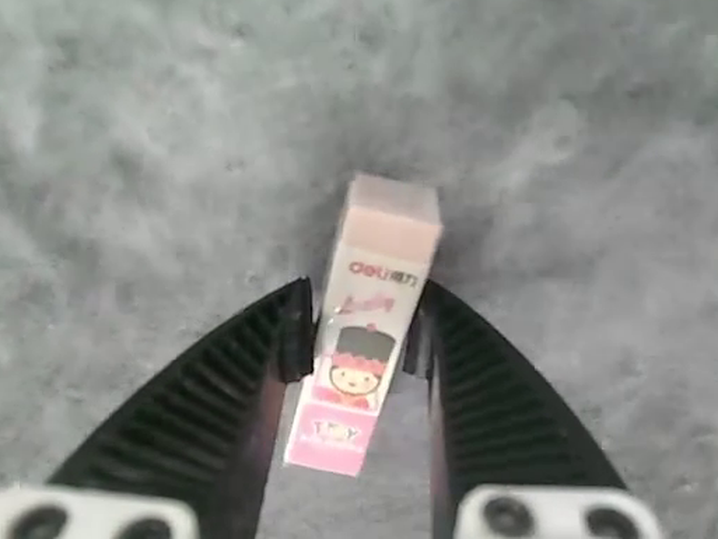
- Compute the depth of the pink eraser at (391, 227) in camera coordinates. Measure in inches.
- 4.0 inches
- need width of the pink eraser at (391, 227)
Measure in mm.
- 15 millimetres
